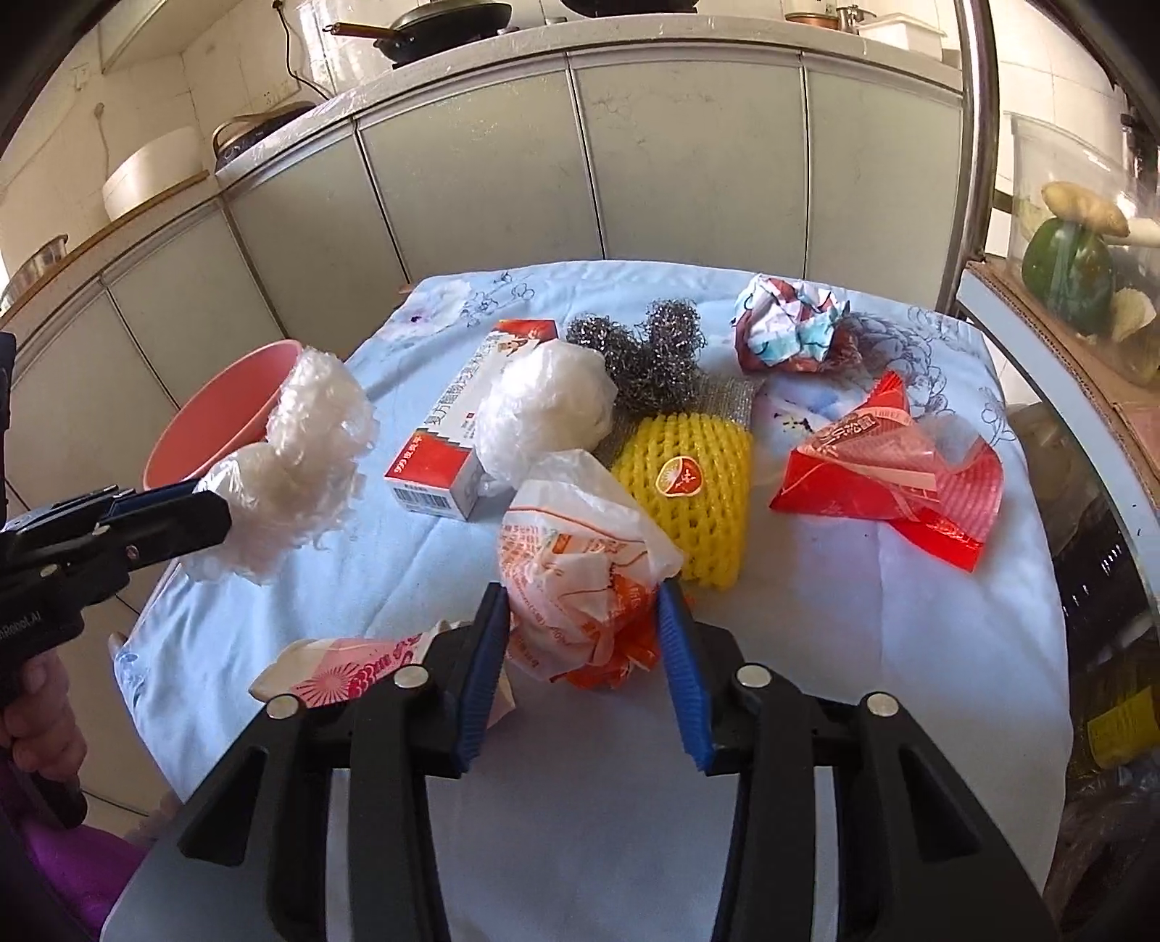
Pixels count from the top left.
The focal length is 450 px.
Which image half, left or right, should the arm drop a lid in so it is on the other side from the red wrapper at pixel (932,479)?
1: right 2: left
2
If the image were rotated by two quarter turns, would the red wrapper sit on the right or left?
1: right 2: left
2
